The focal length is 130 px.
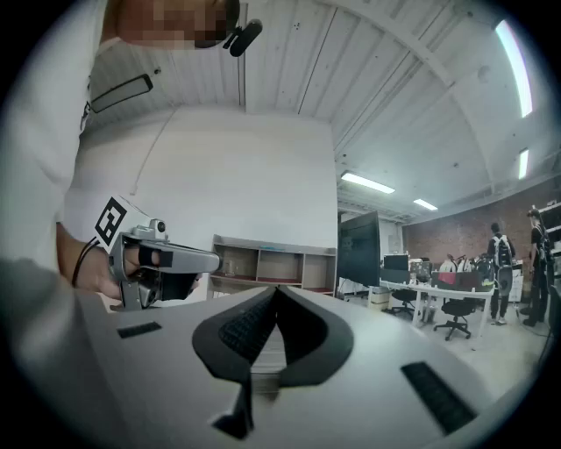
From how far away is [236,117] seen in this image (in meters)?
1.217

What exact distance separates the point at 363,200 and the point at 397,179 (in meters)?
1.056

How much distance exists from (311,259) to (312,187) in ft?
2.102

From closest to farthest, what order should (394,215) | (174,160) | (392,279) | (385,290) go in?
(174,160) < (392,279) < (385,290) < (394,215)

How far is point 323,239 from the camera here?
1091 millimetres

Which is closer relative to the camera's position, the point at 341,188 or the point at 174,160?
the point at 174,160

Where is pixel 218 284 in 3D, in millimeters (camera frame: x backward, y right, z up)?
(-867, -471, -462)

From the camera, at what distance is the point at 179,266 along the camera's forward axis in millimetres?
130

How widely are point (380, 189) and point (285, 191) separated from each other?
205.2 cm

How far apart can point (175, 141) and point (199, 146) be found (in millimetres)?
329

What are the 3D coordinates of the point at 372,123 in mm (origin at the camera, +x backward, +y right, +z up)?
(-1290, 1182, 1307)

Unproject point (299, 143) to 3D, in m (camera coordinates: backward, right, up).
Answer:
(-1.268, 0.179, 0.836)

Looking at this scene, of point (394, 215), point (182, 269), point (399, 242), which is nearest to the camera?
point (182, 269)

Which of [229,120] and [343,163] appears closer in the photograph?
[229,120]

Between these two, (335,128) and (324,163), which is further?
(335,128)

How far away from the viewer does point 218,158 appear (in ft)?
3.536

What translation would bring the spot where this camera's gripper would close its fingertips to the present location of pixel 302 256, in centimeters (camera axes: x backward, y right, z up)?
(-80.9, 15.3, -19.1)

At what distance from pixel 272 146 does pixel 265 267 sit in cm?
111.8

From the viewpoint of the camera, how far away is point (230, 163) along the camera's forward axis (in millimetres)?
1086

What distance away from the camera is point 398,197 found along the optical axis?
300.3 centimetres

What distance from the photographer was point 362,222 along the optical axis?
4.229 ft

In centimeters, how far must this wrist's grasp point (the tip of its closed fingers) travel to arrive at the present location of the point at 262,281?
80.6

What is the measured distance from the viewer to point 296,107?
131.1 centimetres

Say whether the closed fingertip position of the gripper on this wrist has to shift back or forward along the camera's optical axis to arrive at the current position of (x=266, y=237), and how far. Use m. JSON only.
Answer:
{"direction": "forward", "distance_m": 0.904}

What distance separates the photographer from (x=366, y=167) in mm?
2198

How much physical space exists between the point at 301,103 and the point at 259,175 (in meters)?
1.111

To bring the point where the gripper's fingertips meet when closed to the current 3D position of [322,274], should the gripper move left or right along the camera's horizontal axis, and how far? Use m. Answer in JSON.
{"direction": "right", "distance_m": 0.335}
